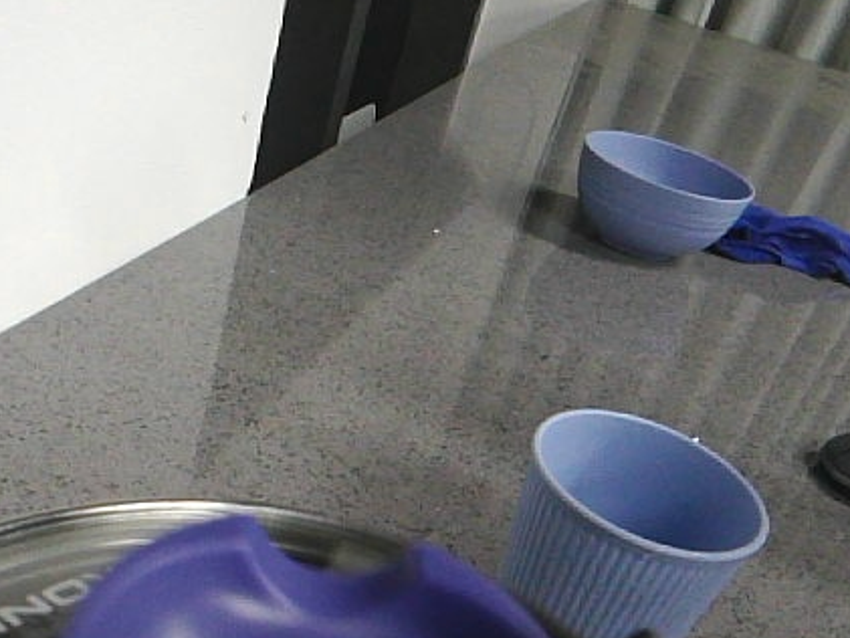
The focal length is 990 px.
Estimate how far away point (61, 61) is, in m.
0.440
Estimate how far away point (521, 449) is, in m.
0.542
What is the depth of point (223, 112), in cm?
61.6
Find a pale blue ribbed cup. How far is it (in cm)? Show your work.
Position in the image: (630, 568)
Edge pixels: (532, 465), (717, 595)
Span in pixels = sqrt((717 - 532)^2 + (595 - 465)^2) = 226 px
Real span ≈ 7.5 cm
Distance = focal length * real span / span in pixels = 990 * 7.5 / 226 = 32.9 cm
